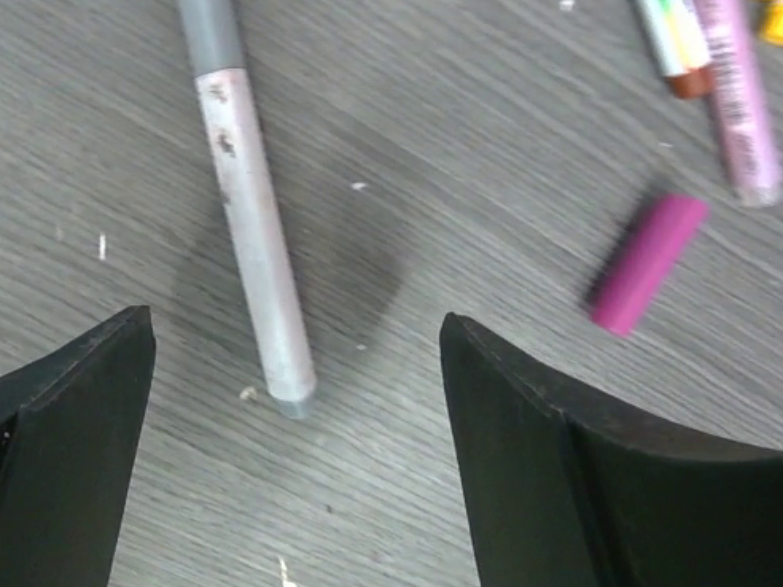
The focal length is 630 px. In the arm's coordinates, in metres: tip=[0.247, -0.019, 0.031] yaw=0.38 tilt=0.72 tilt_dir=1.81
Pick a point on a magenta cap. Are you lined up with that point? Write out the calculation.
Magenta cap: pixel (673, 220)
Going straight down, the gripper lands at: (289, 309)
Gap right in the image ~ 0.103 m
Gap up in the image ~ 0.023 m
Image right, in the arm's axes = (cos(yaw), sin(yaw)) = (cos(0.38), sin(0.38)) = (0.929, 0.371)
Image up, in the arm's axes = (-sin(yaw), cos(yaw)) = (-0.371, 0.929)
Move = gap right * image right + gap up * image up = 0.103 * (0.929, 0.371) + 0.023 * (-0.371, 0.929) = (0.087, 0.060) m
New position = tip + move = (0.247, -0.019) + (0.087, 0.060) = (0.334, 0.041) m
Length of the move = sqrt(0.087**2 + 0.060**2) = 0.106 m
Lined up (within 0.02 m)? 0.106 >= 0.02, so no
